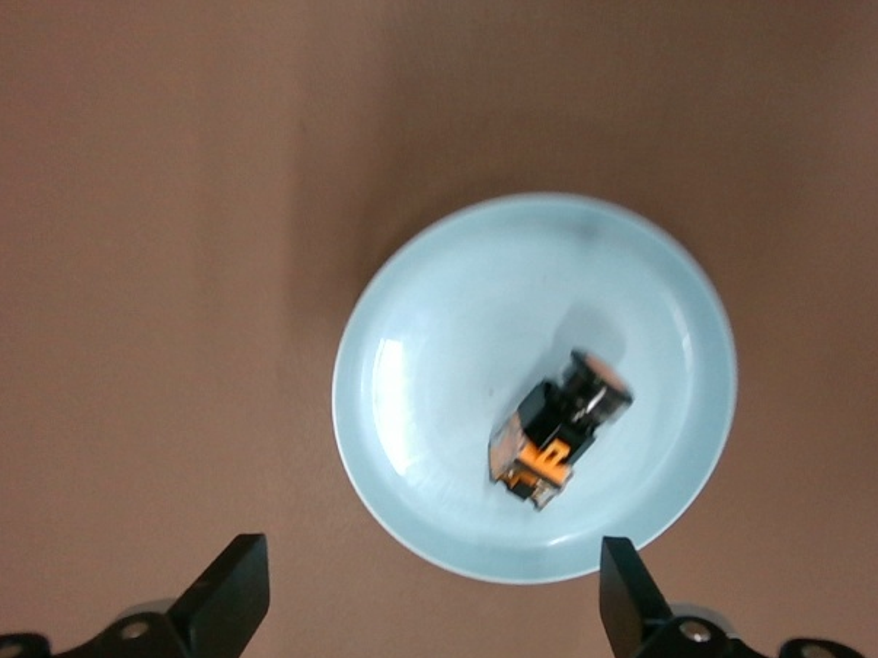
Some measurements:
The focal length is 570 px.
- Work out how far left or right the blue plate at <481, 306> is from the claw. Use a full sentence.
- The horizontal offset in the image from the tool tip to the blue plate at <481, 306> is 1.5 centimetres right.
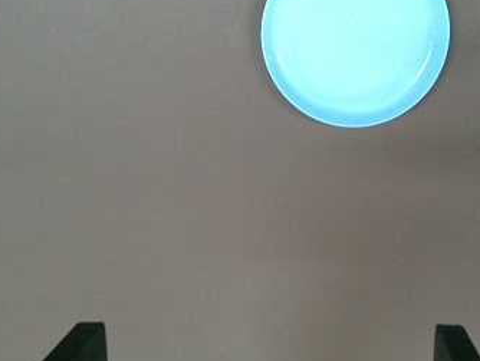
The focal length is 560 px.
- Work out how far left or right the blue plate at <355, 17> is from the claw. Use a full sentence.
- The horizontal offset in the image from the tool tip to the blue plate at <355, 17> is 6.0 centimetres right.
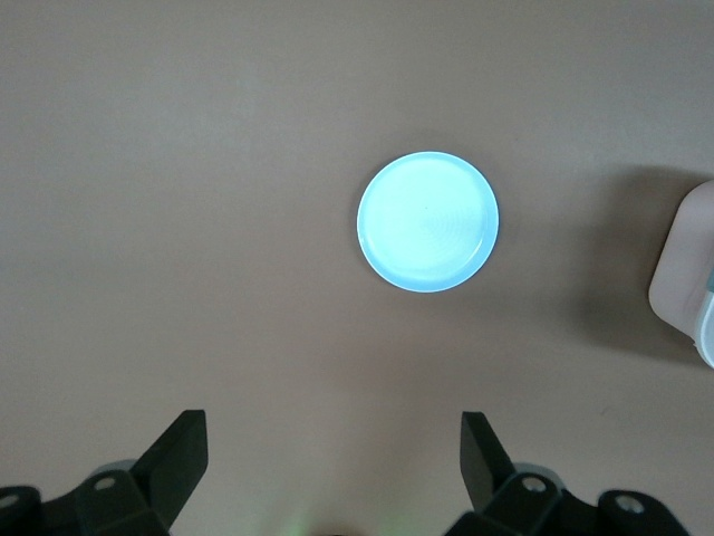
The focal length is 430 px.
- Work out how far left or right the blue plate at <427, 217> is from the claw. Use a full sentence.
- The horizontal offset in the image from the tool tip to the blue plate at <427, 217> is 10.0 centimetres right.
